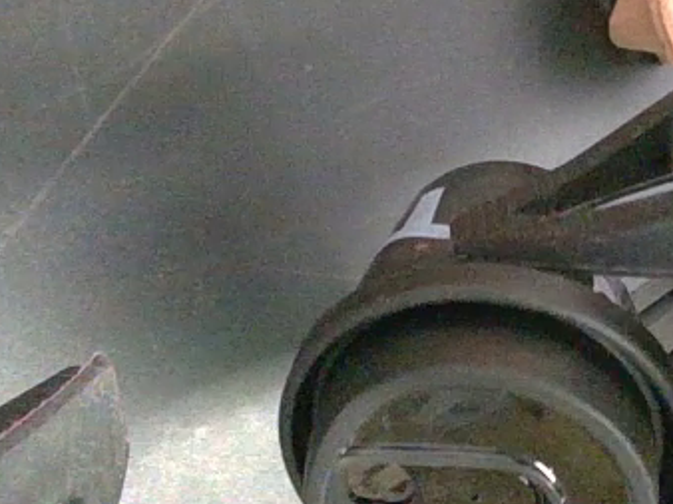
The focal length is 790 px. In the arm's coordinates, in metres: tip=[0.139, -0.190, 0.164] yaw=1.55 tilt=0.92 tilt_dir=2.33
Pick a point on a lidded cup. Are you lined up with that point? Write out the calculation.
Lidded cup: at (482, 425)
Spot straight below the gripper: (30, 324)
Offset right in the picture ≈ 0.048 m
Offset up in the picture ≈ -0.014 m
Picture right, in the arm's axes = (cos(yaw), sin(yaw)) = (cos(1.55), sin(1.55)) = (0.021, 1.000)
Picture up, in the arm's axes = (-sin(yaw), cos(yaw)) = (-1.000, 0.021)
Move = offset right × picture right + offset up × picture up = 0.048 × (0.021, 1.000) + (-0.014) × (-1.000, 0.021) = (0.015, 0.048) m
New position = tip + move = (0.139, -0.190) + (0.015, 0.048) = (0.154, -0.142) m
Length of the move = √(0.015² + 0.048²) = 0.050 m
Lined up (within 0.02 m)? 0.050 ≥ 0.02, so no
